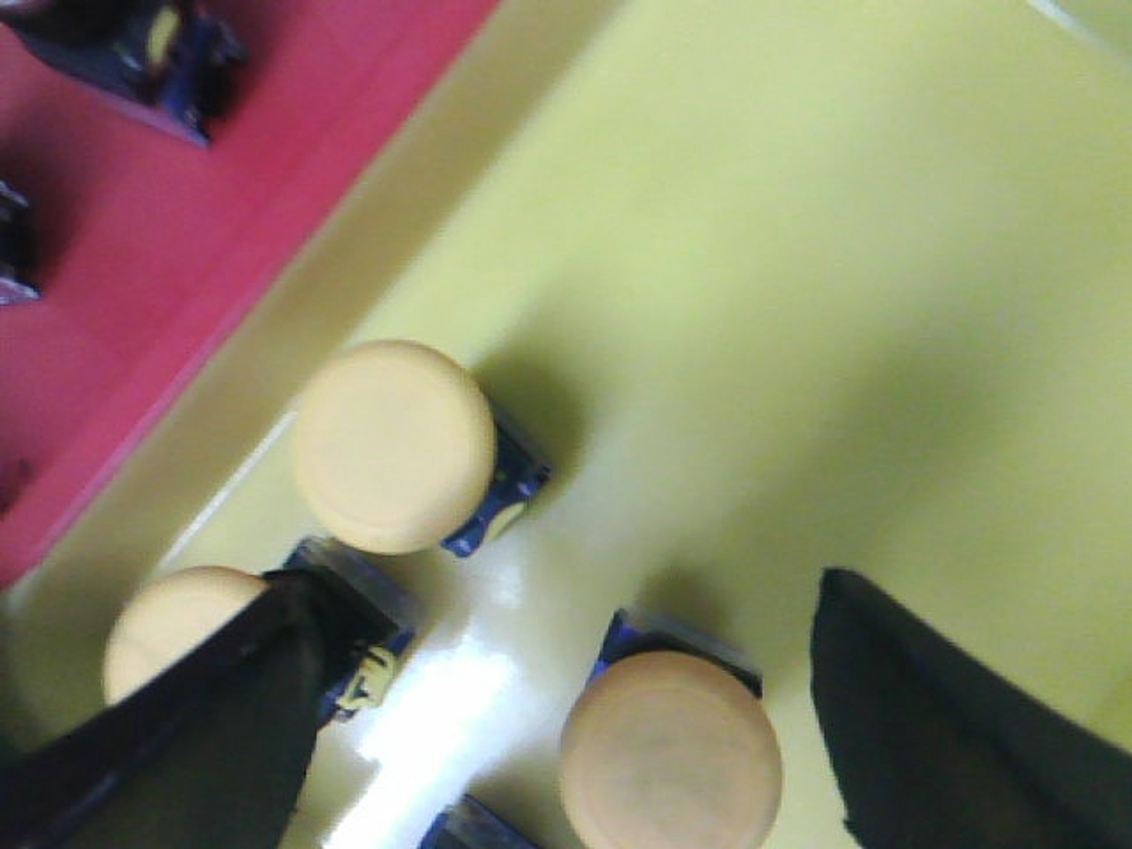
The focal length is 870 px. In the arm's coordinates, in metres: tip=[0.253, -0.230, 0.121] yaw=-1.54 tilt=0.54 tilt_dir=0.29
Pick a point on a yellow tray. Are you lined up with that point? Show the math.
Yellow tray: at (784, 260)
Where the gripper would land: (645, 596)
Gap right in the picture ≈ 0.040 m
Gap up in the picture ≈ 0.085 m
Picture right, in the arm's axes = (cos(yaw), sin(yaw)) = (cos(-1.54), sin(-1.54)) = (0.031, -1.000)
Picture up, in the arm's axes = (-sin(yaw), cos(yaw)) = (1.000, 0.031)
Move = gap right × picture right + gap up × picture up = 0.040 × (0.031, -1.000) + 0.085 × (1.000, 0.031) = (0.086, -0.037) m
Target = tip + move = (0.253, -0.230) + (0.086, -0.037) = (0.339, -0.267) m
Length of the move = √(0.086² + (-0.037)²) = 0.094 m
Lined up (within 0.02 m)? 0.094 ≥ 0.02, so no
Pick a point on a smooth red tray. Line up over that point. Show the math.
Smooth red tray: at (167, 234)
Where the gripper would land: (645, 596)
Gap right in the picture ≈ -0.131 m
Gap up in the picture ≈ 0.103 m
Picture right, in the arm's axes = (cos(yaw), sin(yaw)) = (cos(-1.54), sin(-1.54)) = (0.031, -1.000)
Picture up, in the arm's axes = (-sin(yaw), cos(yaw)) = (1.000, 0.031)
Move = gap right × picture right + gap up × picture up = -0.131 × (0.031, -1.000) + 0.103 × (1.000, 0.031) = (0.099, 0.134) m
Target = tip + move = (0.253, -0.230) + (0.099, 0.134) = (0.352, -0.096) m
Length of the move = √(0.099² + 0.134²) = 0.167 m
Lined up before moving (within 0.02 m)? 0.167 ≥ 0.02, so no
